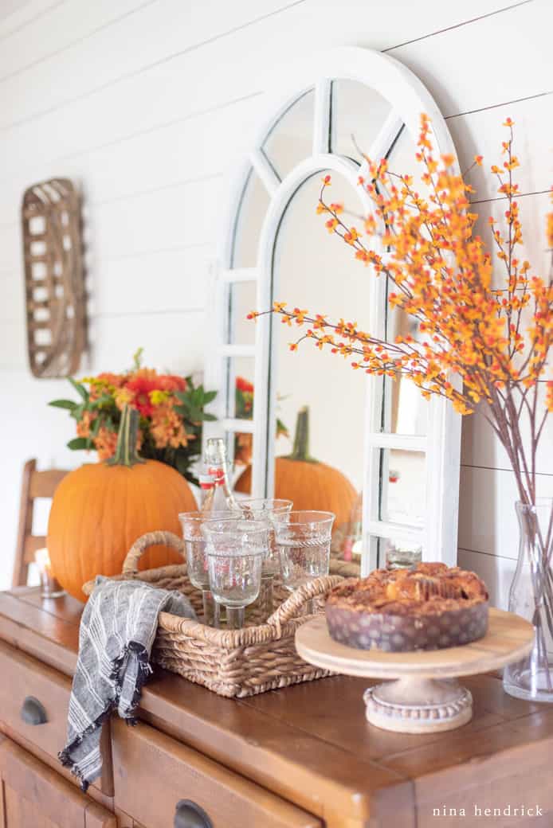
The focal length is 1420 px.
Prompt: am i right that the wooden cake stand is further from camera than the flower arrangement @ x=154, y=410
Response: no

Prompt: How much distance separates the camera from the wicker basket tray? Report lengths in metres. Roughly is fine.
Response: approx. 1.9 m

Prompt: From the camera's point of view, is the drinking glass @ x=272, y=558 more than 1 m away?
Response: yes

